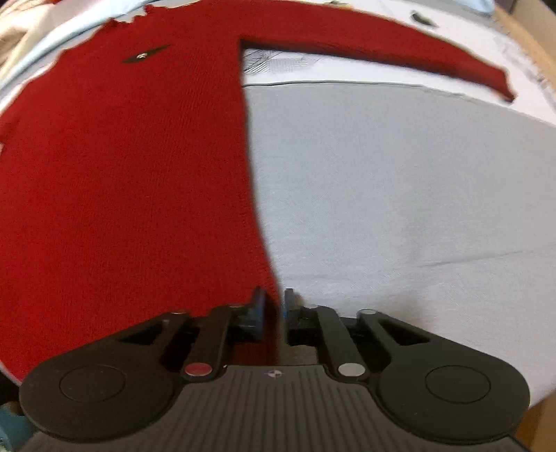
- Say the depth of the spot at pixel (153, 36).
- 26.5 cm.
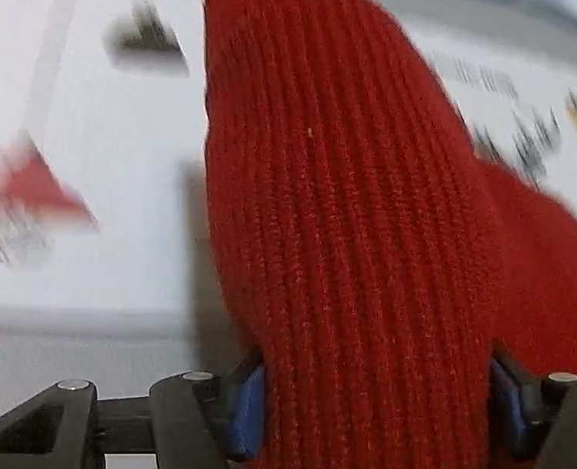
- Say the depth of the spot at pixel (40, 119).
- 31.5 cm.
